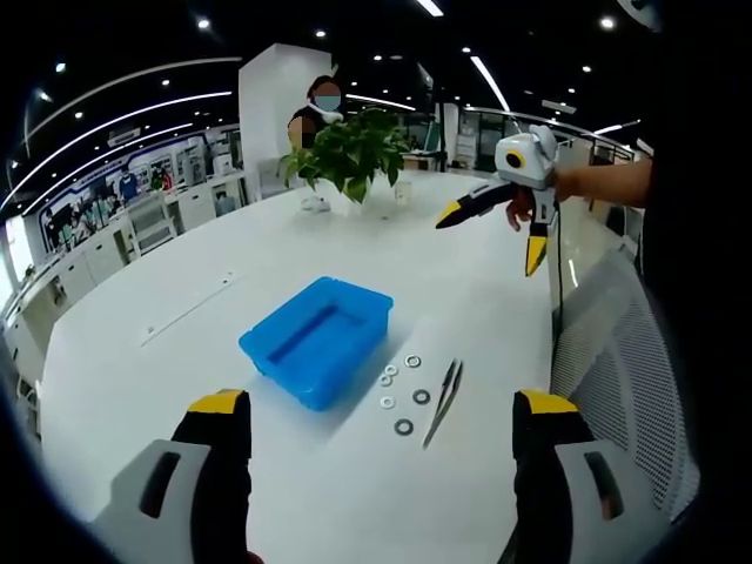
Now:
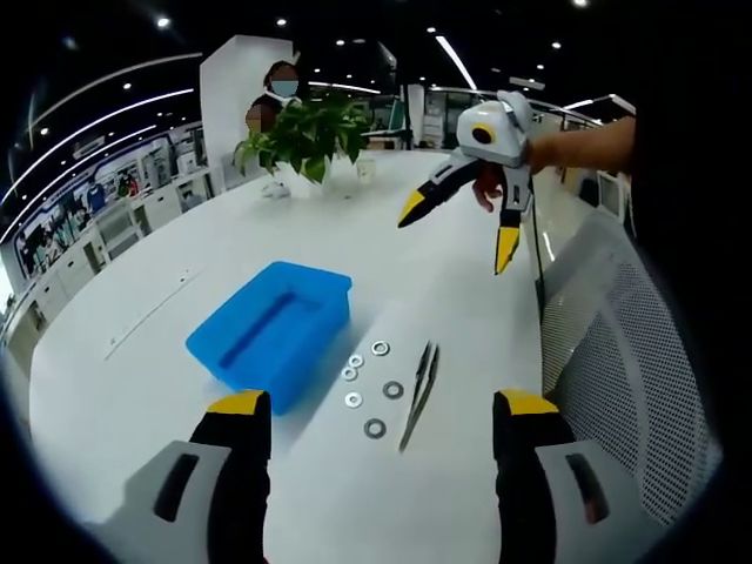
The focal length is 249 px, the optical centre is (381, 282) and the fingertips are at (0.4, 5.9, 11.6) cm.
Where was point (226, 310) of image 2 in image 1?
[277, 316]
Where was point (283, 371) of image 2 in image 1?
[328, 374]
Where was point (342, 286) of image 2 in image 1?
[384, 305]
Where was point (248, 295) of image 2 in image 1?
[297, 305]
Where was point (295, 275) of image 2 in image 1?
[341, 291]
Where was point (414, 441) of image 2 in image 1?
[437, 440]
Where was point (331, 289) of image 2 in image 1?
[375, 307]
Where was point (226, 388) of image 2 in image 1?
[272, 384]
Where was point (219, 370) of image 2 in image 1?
[268, 367]
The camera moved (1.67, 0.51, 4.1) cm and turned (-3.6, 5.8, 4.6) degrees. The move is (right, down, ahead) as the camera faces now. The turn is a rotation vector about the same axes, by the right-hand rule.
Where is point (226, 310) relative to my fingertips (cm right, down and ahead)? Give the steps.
Same point in image 1: (277, 316)
Lens distortion: too large to triangulate
Depth ≈ 23.8 cm
Right of the camera ≈ -17.4 cm
Down from the camera ≈ 3.2 cm
From the fingertips = (right, down, depth) − fingertips = (-17.4, 3.2, 23.8) − (0.4, 5.9, 11.6) = (-17.8, -2.7, 12.2) cm
Is that point where the fingertips would close? no
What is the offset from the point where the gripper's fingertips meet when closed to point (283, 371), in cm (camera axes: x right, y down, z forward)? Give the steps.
Same point in image 1: (328, 374)
Lens distortion: too large to triangulate
Depth ≈ 18.4 cm
Right of the camera ≈ -8.1 cm
Down from the camera ≈ 7.4 cm
From the fingertips = (right, down, depth) − fingertips = (-8.1, 7.4, 18.4) − (0.4, 5.9, 11.6) = (-8.5, 1.5, 6.8) cm
Is that point where the fingertips would close? no
